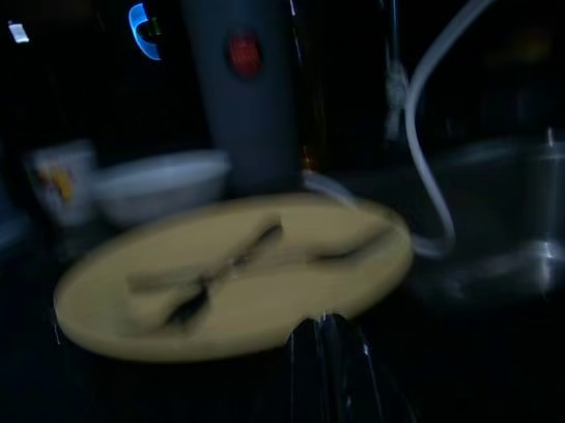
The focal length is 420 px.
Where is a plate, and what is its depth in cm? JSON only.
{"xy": [237, 275], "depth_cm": 25.8}
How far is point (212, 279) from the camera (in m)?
0.254
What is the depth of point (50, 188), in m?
0.499
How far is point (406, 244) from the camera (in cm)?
23.5
